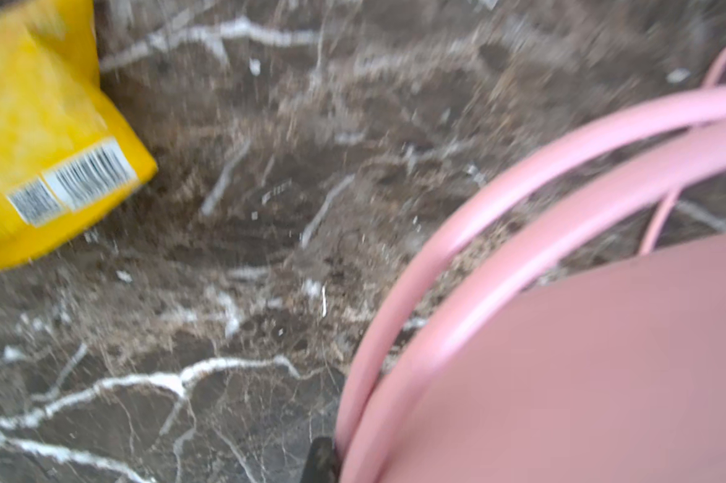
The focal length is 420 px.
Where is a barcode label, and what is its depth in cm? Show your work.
Location: (88, 175)
Endpoints: (18, 213), (125, 157)
Size in pixels = sqrt((125 - 18)**2 + (213 - 157)**2) = 121 px
Physical size ~ 4.7 cm
Depth = focal length * physical size / size in pixels = 420 * 4.7 / 121 = 16.3 cm
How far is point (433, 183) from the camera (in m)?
0.203
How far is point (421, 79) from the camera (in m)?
0.208
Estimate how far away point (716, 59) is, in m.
0.197
